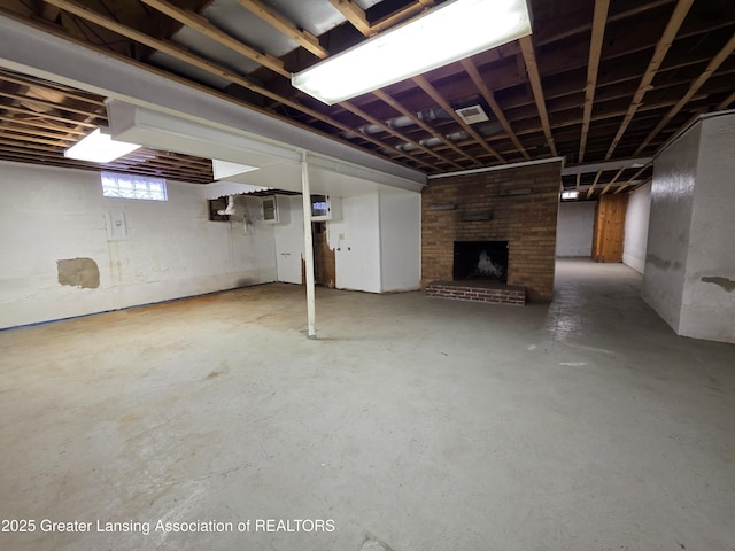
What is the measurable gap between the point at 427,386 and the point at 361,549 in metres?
1.44

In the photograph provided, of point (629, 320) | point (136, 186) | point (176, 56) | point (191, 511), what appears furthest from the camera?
point (136, 186)

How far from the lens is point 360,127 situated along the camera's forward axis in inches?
144

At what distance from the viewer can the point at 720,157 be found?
129 inches

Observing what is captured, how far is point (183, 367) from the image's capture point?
3.10 metres

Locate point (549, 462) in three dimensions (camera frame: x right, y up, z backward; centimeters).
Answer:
(106, -108, -172)

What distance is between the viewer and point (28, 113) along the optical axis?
291cm

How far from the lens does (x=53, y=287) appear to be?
505 centimetres

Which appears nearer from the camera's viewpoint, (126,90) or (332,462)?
(332,462)

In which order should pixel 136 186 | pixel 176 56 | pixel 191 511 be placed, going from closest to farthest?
pixel 191 511
pixel 176 56
pixel 136 186

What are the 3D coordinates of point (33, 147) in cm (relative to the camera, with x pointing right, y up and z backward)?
(-440, 169, -391)

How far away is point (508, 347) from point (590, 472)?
180 centimetres

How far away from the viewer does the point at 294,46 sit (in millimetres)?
2135

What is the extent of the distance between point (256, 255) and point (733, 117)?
28.6ft

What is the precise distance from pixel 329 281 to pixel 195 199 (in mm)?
3643

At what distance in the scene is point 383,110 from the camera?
3242 millimetres

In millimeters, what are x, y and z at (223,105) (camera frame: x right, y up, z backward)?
(-1325, 1568, -2725)

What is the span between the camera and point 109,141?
3.55m

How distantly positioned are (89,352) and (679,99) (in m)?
6.98

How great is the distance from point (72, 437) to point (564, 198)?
13808 mm

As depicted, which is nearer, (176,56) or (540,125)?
(176,56)

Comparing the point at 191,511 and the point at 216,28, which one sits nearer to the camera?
the point at 191,511

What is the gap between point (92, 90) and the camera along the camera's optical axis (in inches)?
81.0
